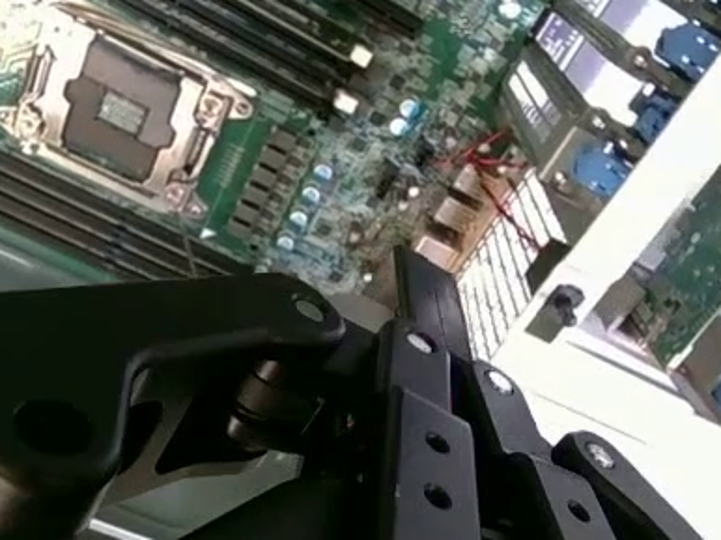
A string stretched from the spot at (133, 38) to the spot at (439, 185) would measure 14.9 cm.
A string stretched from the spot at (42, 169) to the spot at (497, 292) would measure 22.4 cm.
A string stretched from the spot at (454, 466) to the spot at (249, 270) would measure 29.7 cm.
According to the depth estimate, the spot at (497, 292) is 26.7 cm from the camera.
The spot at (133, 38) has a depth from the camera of 32.3 cm.
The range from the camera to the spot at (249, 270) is 37.5 cm.
